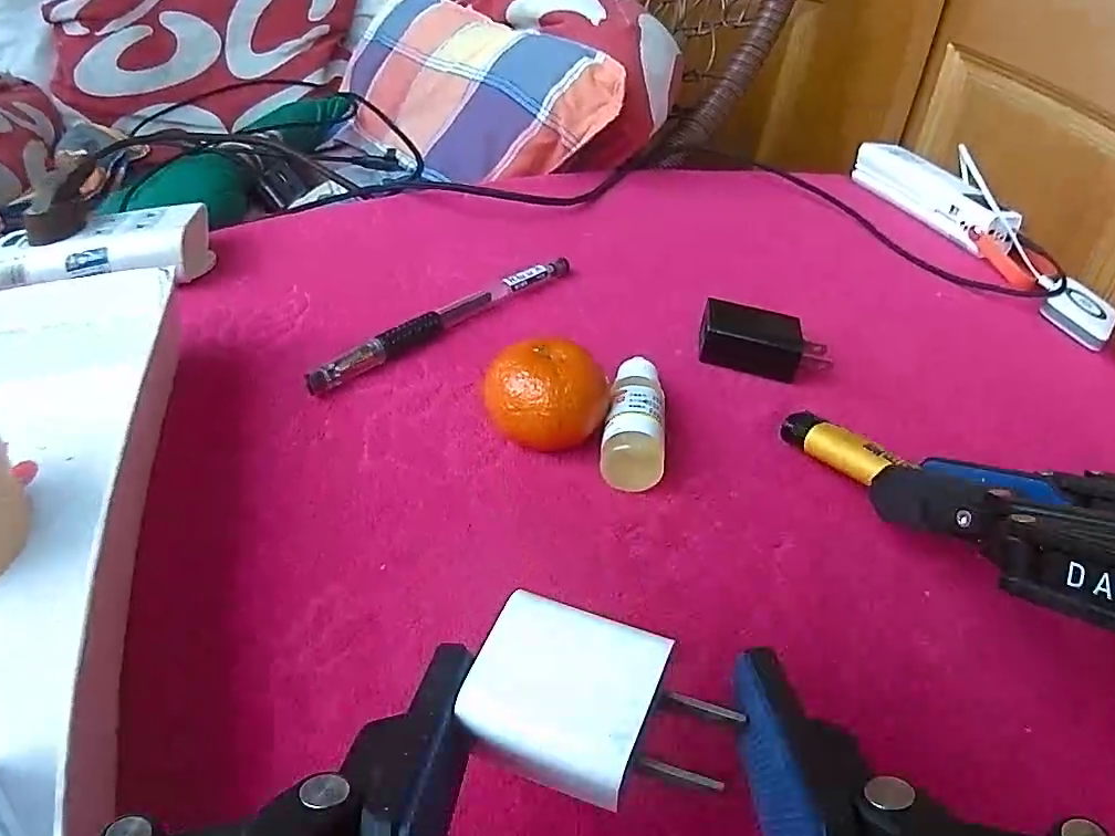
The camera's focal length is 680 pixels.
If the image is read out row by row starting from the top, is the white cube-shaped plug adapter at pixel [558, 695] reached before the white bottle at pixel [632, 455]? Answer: no
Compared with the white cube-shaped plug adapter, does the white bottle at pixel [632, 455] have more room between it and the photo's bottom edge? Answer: yes
